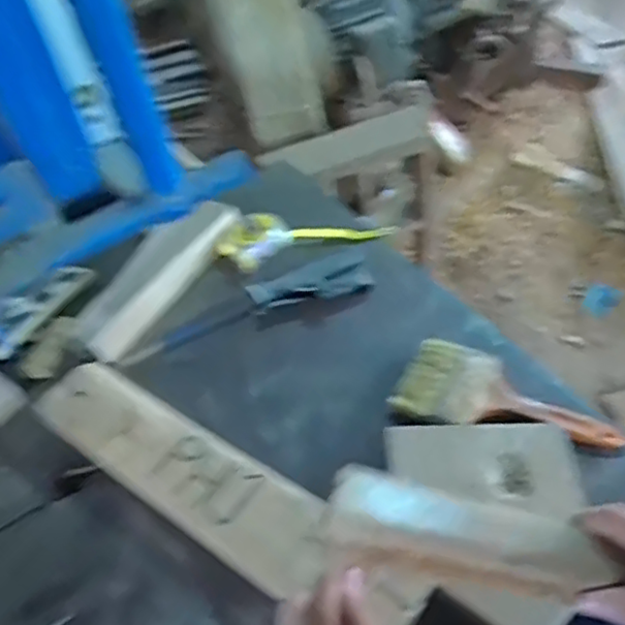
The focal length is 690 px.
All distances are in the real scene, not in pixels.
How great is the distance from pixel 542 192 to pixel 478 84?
500 mm

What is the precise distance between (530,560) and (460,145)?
1.78 m

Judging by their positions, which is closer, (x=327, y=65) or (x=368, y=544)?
(x=368, y=544)

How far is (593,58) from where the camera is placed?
2298 mm

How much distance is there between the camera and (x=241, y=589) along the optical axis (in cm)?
53.9

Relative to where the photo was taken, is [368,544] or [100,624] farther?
[100,624]

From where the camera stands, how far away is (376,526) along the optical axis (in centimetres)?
42.1

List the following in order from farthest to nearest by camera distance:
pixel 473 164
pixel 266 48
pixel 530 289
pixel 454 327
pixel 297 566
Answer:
pixel 473 164 → pixel 530 289 → pixel 266 48 → pixel 454 327 → pixel 297 566

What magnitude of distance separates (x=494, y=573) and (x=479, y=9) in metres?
2.04

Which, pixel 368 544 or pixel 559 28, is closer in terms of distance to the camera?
pixel 368 544

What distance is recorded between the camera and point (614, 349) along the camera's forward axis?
1622 mm

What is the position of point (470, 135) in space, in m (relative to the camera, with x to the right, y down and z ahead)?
(0.522, -0.583, 2.270)

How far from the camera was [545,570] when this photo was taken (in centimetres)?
40.5

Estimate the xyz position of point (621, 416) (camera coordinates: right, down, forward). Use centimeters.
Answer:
(65.9, 22.3, 147.3)

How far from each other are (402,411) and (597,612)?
10.12 inches

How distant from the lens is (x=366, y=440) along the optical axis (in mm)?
609

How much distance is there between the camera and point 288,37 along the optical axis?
134.4 cm

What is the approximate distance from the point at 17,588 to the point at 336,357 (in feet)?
1.13

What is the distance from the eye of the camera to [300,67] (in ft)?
4.55

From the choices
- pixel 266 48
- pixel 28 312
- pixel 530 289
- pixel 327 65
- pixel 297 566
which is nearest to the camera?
pixel 297 566

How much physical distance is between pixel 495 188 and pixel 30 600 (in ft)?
5.94

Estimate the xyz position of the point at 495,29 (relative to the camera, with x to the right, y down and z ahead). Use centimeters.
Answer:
(57.1, -88.4, 214.5)

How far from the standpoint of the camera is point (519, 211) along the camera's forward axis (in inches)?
79.67
